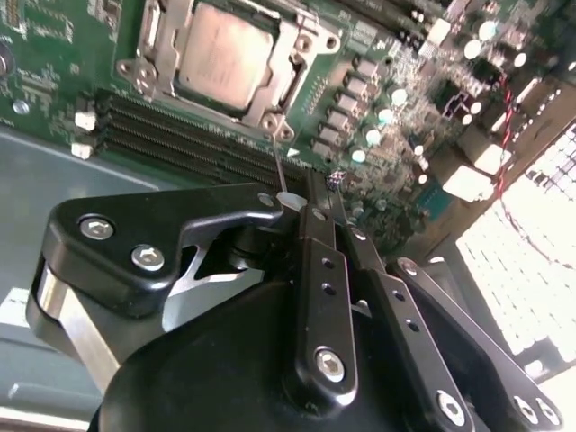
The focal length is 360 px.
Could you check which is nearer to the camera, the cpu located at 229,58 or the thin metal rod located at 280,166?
the cpu
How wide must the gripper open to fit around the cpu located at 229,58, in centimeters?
4.1cm
